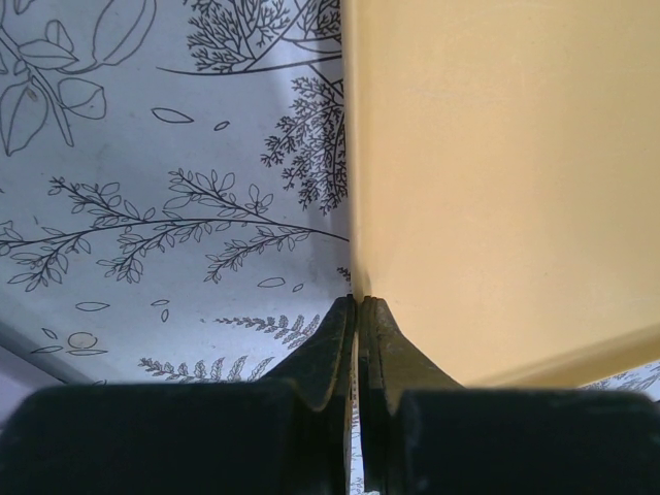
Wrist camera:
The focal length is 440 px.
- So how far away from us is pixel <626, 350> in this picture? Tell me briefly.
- Pixel <626, 350> appears at a camera distance of 232 mm.
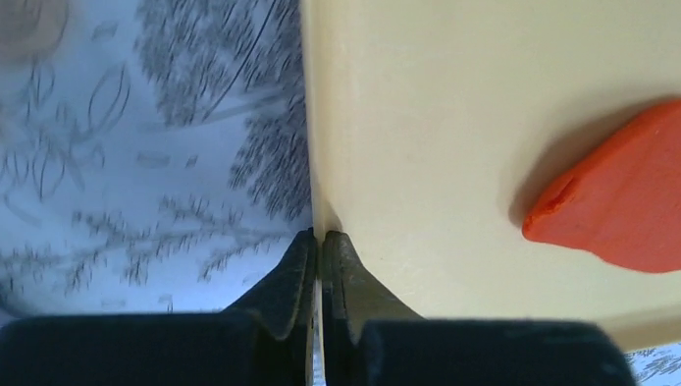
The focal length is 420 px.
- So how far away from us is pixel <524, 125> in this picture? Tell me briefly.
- Pixel <524, 125> appears at a camera distance of 143 mm.
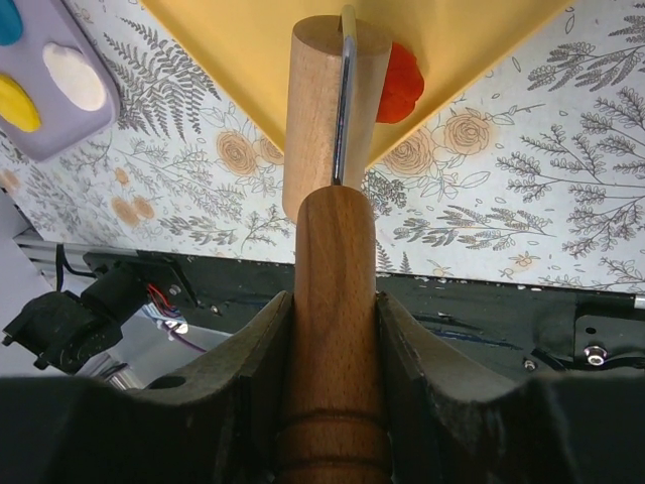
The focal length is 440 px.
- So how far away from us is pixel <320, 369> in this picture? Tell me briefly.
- Pixel <320, 369> appears at a camera distance of 110 mm.
